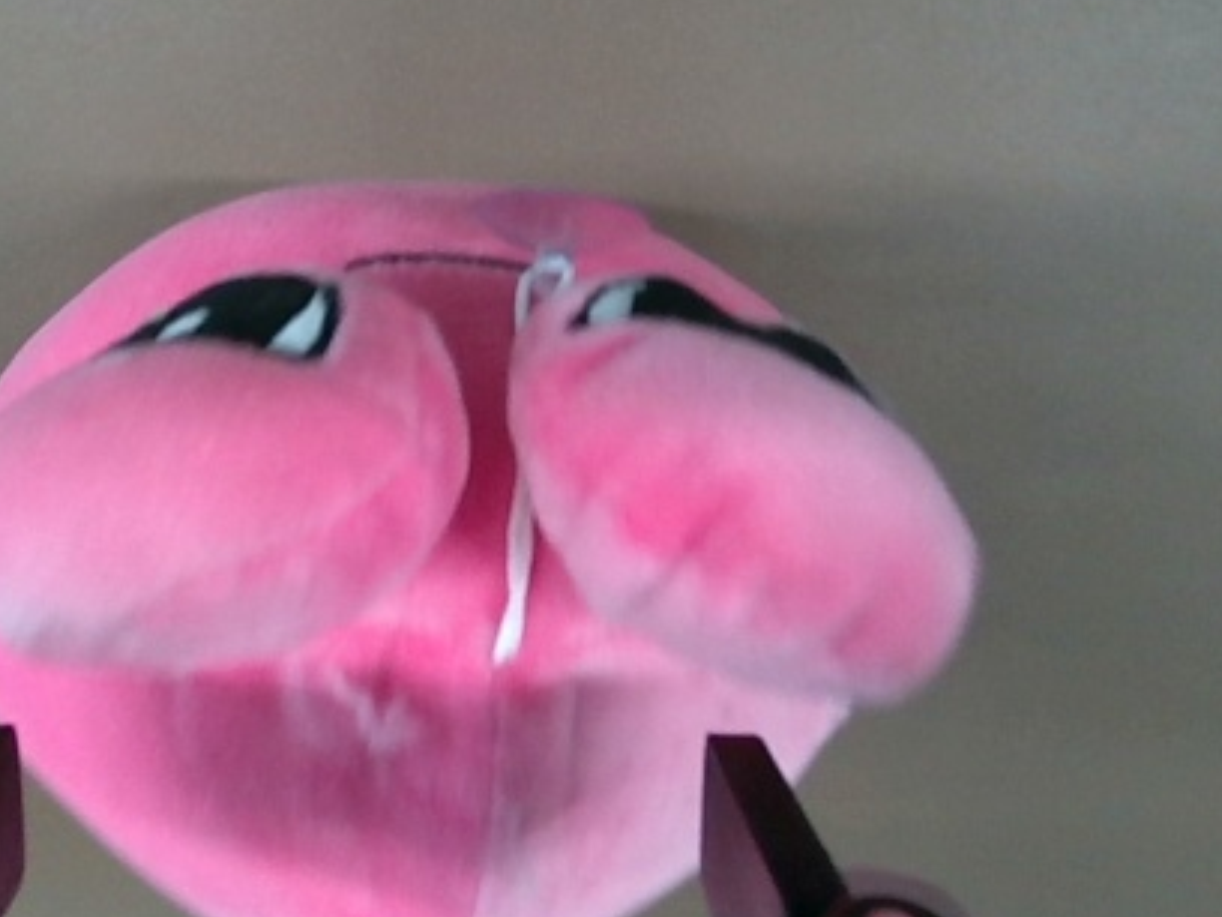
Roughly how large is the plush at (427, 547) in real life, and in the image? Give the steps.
True span ≈ 17.9 cm
Opposite edges: (89, 825), (745, 287)
Span in the image = √((745 − 89)² + (825 − 287)²) = 848 px
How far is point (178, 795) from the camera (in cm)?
20.2
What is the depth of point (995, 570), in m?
0.302
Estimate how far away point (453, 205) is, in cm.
25.5
